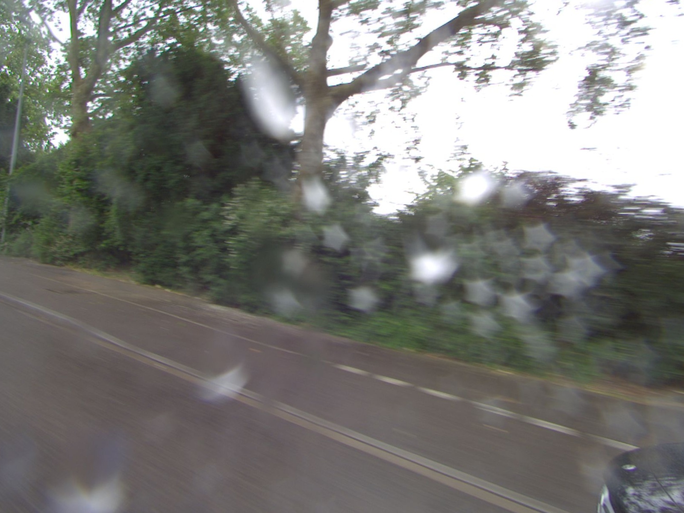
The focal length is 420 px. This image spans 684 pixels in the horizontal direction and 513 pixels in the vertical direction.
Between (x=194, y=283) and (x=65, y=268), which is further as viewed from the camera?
(x=65, y=268)

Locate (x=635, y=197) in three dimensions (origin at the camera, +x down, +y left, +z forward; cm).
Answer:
(-104, -545, 784)

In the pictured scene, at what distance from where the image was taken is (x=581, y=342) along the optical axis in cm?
763

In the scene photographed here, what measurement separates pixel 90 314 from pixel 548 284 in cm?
899

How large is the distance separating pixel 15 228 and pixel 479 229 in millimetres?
20345

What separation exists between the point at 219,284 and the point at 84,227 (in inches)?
338

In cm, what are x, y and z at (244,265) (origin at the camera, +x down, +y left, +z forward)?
(22, 251, 1091)

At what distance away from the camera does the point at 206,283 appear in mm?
12738

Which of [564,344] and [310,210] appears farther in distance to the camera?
[310,210]

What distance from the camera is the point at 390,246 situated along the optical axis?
9313 mm

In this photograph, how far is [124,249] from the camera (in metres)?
17.8

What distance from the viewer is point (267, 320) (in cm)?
982

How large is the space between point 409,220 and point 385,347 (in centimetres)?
286

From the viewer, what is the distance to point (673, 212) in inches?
283

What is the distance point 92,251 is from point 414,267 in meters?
13.8

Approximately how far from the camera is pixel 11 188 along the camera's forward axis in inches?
730

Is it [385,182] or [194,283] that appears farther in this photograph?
[385,182]

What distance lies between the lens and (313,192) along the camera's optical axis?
1096cm

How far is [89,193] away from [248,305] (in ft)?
34.9

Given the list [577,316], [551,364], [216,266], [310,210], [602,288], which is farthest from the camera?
[216,266]

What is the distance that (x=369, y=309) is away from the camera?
9.39 meters

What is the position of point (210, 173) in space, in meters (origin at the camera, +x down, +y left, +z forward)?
(-2.51, 4.12, 13.31)

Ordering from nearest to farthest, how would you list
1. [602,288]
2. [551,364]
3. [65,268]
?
[551,364], [602,288], [65,268]
